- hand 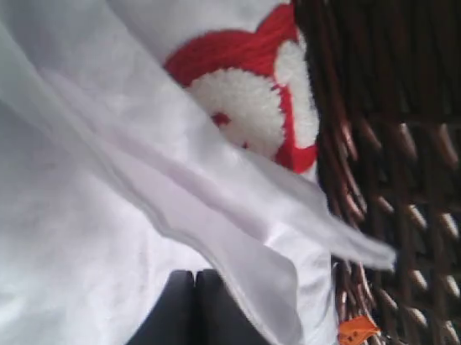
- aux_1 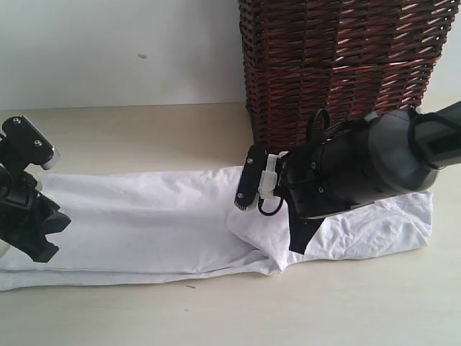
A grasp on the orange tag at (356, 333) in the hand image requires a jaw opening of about 0.016m.
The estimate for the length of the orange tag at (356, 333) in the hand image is 0.024m.
